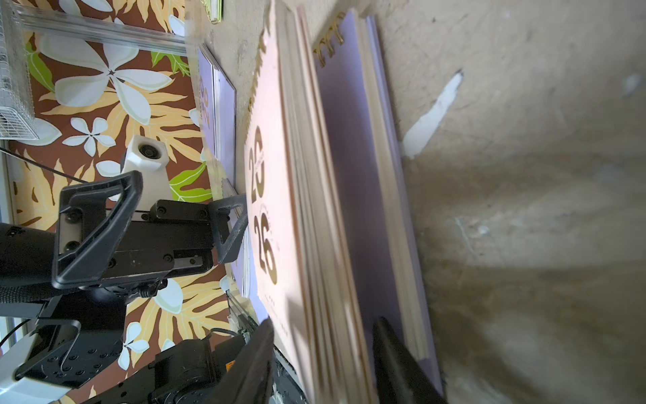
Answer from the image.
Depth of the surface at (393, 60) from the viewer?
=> 9.6 centimeters, roughly.
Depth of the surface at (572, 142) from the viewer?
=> 5.7 centimeters, roughly.
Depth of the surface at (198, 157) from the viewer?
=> 71.8 centimeters, roughly.
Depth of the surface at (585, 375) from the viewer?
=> 6.1 centimeters, roughly.
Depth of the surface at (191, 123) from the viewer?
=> 72.1 centimeters, roughly.
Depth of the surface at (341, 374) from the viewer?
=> 7.0 centimeters, roughly.
